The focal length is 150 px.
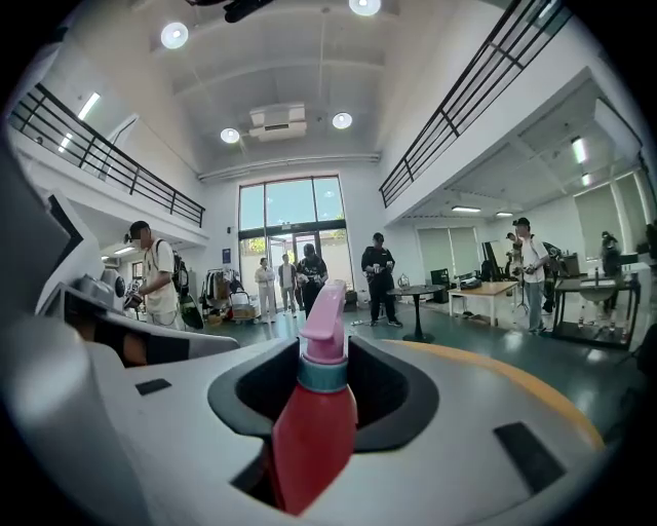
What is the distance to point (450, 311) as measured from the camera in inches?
88.57

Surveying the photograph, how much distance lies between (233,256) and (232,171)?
2312 mm

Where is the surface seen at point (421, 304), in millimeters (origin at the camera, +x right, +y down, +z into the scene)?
(2342, 1062, 3439)

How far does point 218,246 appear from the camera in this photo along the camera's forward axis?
357.3cm

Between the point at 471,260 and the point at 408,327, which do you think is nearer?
the point at 408,327

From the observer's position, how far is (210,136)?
9.226 ft

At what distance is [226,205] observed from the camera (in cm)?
366.9

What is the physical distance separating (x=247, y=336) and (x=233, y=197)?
354.4 cm

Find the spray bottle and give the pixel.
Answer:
(314, 433)

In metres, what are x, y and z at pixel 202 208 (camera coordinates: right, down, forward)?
(-3.422, -1.484, 3.474)

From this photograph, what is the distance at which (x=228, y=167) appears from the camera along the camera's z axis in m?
3.363

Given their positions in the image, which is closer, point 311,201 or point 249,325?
point 249,325

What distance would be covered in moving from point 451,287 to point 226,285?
589.6 cm

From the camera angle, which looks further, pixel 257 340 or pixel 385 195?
pixel 385 195

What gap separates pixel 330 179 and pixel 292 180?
107.6cm

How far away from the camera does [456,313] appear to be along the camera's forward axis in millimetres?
2254

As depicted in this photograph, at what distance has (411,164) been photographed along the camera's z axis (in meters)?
2.569

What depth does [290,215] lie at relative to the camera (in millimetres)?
3968
